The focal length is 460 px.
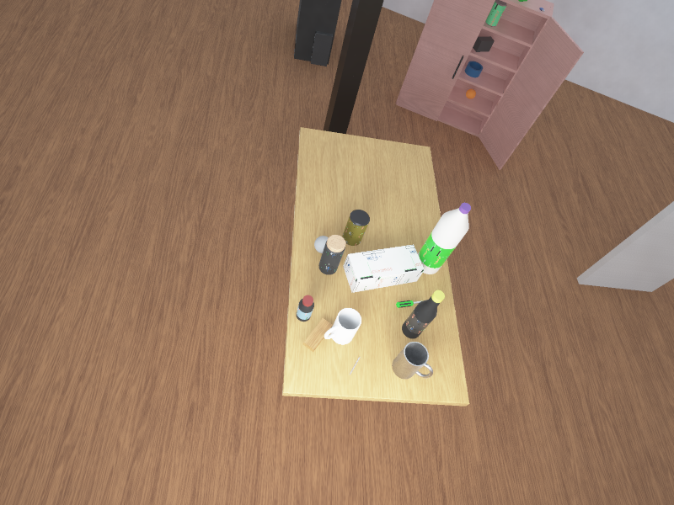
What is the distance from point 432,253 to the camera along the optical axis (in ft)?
4.800

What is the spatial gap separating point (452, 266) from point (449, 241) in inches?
43.47

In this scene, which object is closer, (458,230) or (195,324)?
(458,230)

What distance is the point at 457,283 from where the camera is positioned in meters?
2.399

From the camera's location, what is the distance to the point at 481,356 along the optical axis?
2.195 meters

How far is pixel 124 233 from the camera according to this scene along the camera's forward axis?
7.136ft

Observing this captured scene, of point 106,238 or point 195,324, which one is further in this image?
point 106,238

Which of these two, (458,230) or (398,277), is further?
(398,277)

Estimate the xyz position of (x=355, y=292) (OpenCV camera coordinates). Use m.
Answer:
(0.057, 0.126, 1.457)

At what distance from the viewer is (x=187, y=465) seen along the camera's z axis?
170.9 cm

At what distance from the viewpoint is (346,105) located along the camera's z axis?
94.57 inches

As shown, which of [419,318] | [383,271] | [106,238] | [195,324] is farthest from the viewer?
[106,238]

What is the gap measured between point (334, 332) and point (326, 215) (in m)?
0.453

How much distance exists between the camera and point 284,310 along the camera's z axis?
6.960 ft

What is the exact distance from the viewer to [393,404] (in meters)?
1.985

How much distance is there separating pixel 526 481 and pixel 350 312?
1.235 meters

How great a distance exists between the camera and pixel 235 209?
2.374 metres

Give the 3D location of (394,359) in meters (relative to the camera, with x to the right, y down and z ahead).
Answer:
(0.167, 0.310, 1.336)

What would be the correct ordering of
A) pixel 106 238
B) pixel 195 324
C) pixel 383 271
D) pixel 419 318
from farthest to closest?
pixel 106 238 > pixel 195 324 > pixel 383 271 > pixel 419 318

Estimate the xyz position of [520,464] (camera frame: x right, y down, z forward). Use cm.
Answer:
(77.4, 89.5, 195.3)

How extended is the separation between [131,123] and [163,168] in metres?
0.376

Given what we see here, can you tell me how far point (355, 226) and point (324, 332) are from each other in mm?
350

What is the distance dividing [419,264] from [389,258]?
0.097 m
